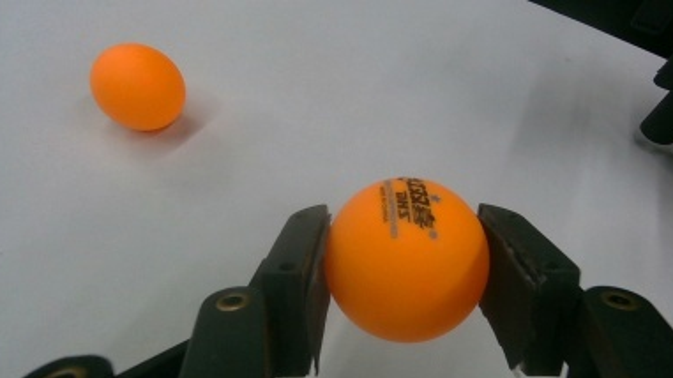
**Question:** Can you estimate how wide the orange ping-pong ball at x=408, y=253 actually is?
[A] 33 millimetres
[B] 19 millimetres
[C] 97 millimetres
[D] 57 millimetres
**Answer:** [A] 33 millimetres

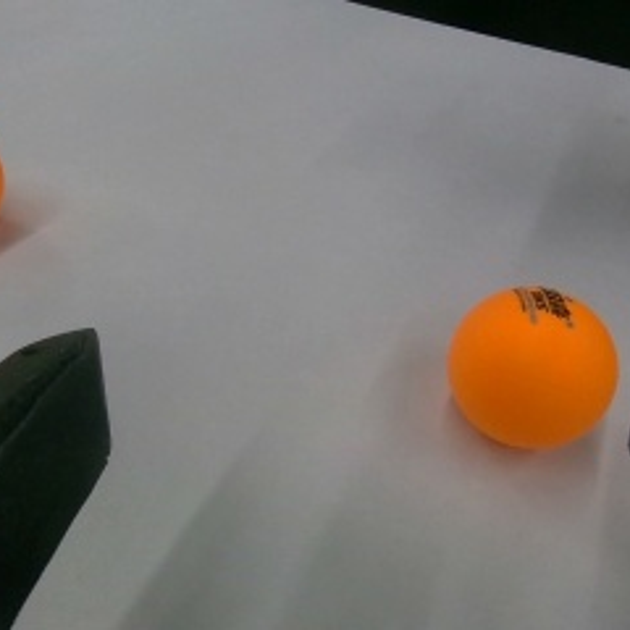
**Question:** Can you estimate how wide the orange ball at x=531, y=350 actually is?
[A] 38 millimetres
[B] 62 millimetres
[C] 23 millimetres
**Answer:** [A] 38 millimetres

